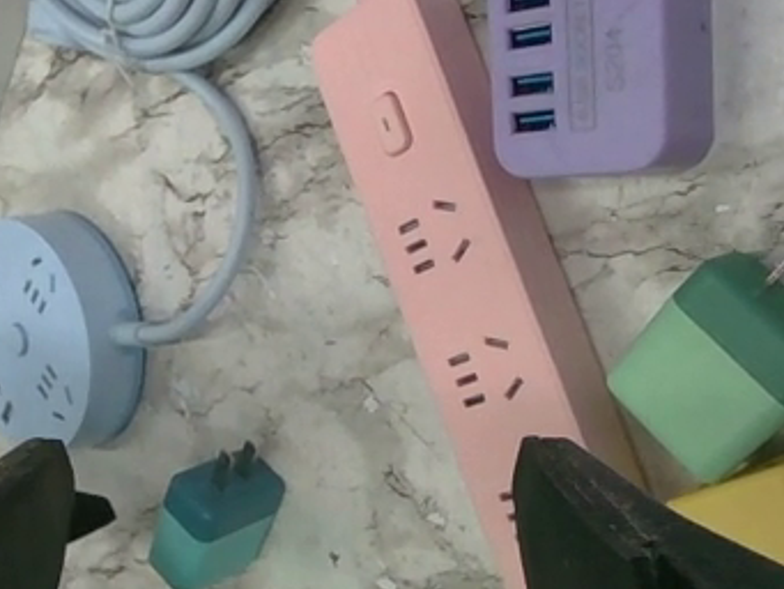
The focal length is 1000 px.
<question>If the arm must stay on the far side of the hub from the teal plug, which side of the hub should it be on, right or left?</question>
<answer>left</answer>
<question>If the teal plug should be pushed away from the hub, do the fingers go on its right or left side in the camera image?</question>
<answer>left</answer>
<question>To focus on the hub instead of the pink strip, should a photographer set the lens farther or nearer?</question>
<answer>farther</answer>
